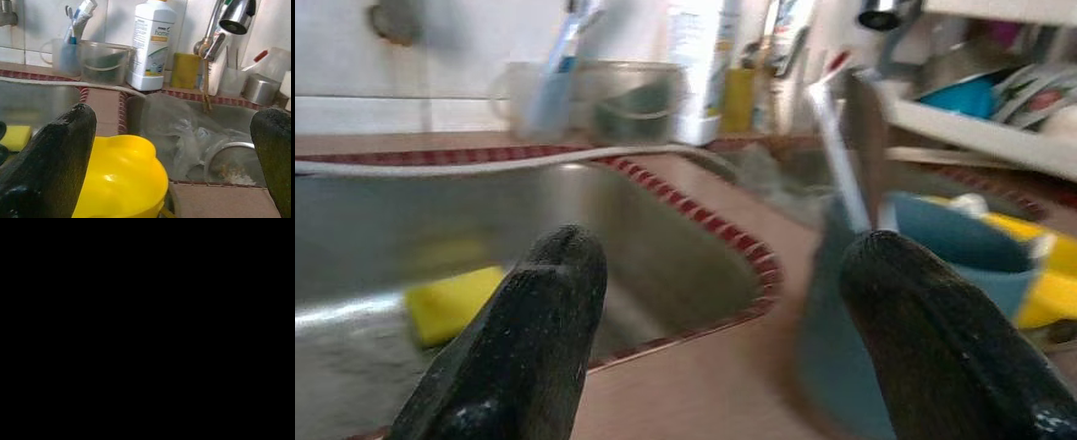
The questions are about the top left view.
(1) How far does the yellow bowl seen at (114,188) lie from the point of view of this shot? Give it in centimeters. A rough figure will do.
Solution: 23
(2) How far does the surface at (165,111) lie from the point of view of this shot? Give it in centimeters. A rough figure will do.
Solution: 55
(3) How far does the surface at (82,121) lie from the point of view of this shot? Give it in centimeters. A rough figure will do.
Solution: 9
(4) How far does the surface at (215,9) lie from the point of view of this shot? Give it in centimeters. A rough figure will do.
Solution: 58
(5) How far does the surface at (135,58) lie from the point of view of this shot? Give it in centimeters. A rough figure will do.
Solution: 56
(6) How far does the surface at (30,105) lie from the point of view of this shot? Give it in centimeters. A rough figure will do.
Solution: 57
